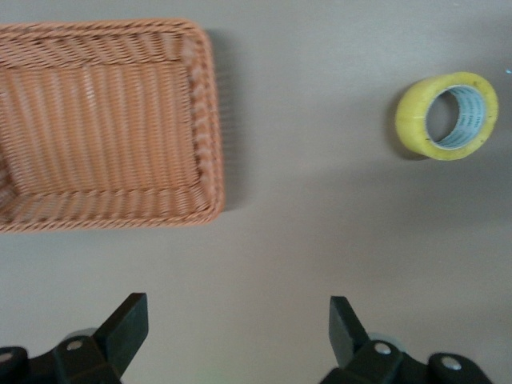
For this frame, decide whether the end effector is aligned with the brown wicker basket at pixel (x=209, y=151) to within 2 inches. No
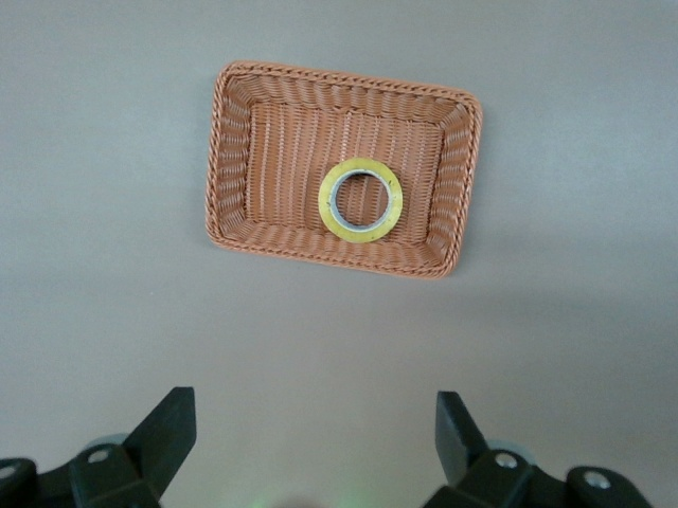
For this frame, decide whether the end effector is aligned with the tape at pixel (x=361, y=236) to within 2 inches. No
